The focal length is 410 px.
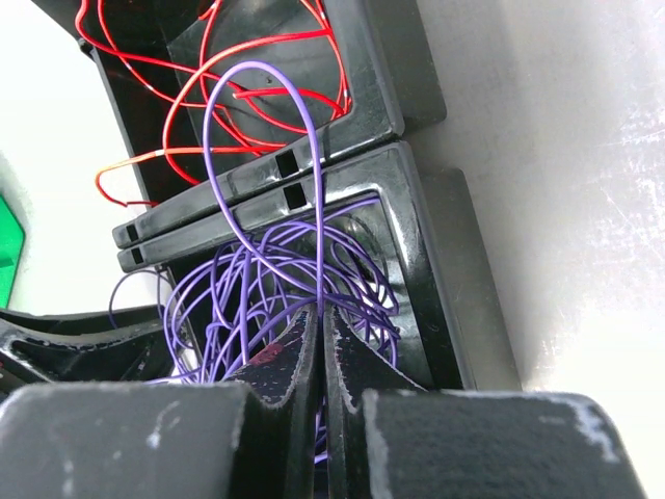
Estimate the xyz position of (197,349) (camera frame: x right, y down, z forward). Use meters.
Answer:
(-0.075, 0.054, 0.227)

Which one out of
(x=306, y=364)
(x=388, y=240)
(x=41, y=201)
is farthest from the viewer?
(x=41, y=201)

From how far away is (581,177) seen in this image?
145mm

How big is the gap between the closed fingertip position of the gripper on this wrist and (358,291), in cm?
4.5

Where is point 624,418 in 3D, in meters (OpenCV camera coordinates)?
(0.113, 0.064, 0.155)

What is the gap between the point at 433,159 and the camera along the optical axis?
171 millimetres

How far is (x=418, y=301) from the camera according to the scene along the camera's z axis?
10.3 cm

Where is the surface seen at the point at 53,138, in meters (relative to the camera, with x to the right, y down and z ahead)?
(-0.236, -0.097, 0.341)

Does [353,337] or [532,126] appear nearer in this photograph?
[353,337]

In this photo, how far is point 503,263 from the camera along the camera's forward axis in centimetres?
16.7

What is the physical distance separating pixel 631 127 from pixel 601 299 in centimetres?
6.2

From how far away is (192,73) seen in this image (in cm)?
22.8

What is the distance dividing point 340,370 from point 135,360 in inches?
8.02

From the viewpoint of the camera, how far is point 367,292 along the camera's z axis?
0.628 feet

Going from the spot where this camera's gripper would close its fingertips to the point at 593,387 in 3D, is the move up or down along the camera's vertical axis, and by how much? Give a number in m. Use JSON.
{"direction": "down", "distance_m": 0.033}

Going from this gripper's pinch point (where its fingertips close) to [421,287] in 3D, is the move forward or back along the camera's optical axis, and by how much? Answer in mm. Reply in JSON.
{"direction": "back", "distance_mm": 47}

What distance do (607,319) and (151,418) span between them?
16.7 cm

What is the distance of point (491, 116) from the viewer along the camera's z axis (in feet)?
0.510

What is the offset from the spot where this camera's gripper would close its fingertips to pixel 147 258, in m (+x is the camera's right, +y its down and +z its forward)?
(-0.071, -0.018, 0.015)

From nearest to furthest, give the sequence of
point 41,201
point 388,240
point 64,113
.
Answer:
1. point 388,240
2. point 64,113
3. point 41,201

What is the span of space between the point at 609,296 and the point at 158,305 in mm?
277

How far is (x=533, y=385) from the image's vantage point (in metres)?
0.172

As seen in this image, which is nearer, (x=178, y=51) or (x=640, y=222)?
(x=640, y=222)

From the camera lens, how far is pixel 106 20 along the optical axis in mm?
192

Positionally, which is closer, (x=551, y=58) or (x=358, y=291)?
(x=551, y=58)

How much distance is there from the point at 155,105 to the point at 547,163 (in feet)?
0.658

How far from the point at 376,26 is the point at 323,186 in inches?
1.61
